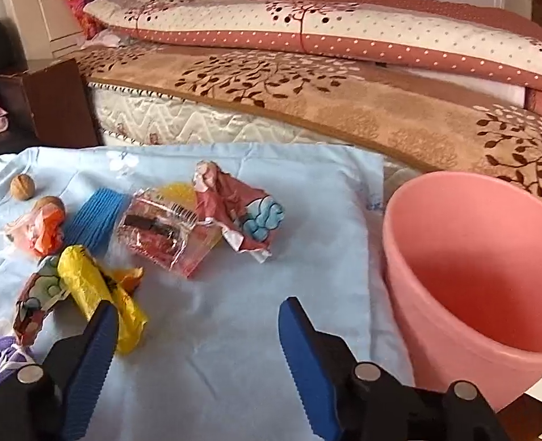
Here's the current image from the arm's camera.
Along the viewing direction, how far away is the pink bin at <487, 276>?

35.7 centimeters

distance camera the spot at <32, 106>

76.3 centimeters

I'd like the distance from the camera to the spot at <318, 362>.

8.5 centimeters

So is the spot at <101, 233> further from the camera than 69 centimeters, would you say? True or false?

false

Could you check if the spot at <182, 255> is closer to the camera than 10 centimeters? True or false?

false

